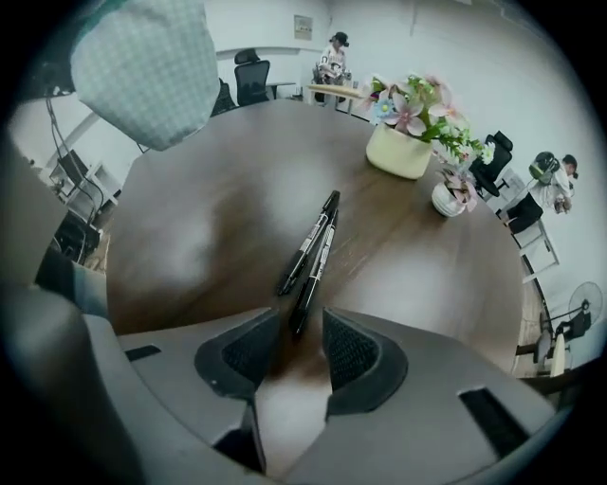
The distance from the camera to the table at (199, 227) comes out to 170 millimetres.
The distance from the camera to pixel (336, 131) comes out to 332 millimetres.
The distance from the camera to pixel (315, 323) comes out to 133 millimetres.
